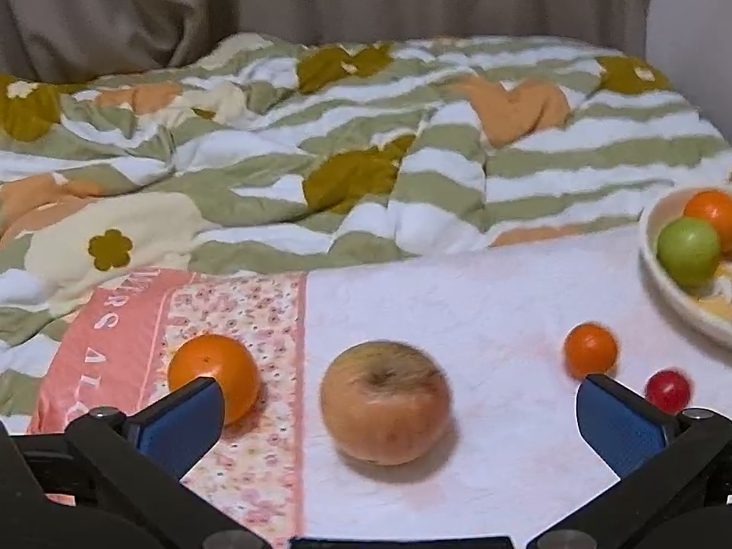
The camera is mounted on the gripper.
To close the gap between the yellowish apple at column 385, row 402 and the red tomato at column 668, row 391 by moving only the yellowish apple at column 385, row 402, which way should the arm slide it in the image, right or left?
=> Right.
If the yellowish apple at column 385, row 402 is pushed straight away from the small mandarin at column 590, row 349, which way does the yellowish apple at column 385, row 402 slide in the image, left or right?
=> Left.
